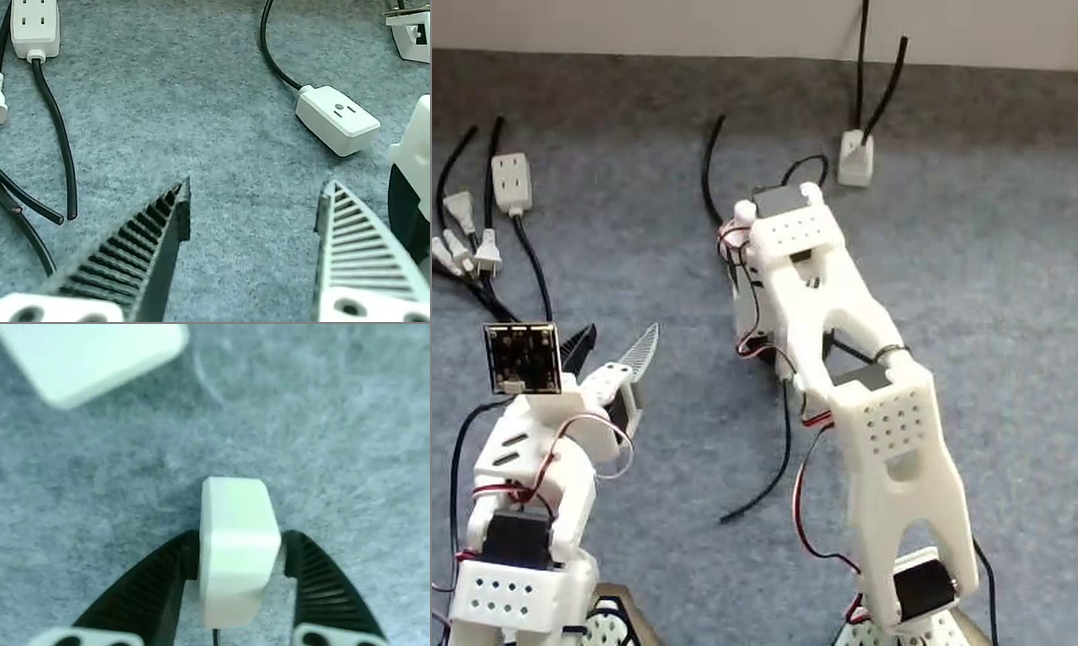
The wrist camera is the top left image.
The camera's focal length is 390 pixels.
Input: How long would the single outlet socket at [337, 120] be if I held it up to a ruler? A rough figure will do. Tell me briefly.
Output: The overall length of the single outlet socket at [337, 120] works out to 2 in.
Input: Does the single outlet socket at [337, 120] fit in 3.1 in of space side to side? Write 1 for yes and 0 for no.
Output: 1
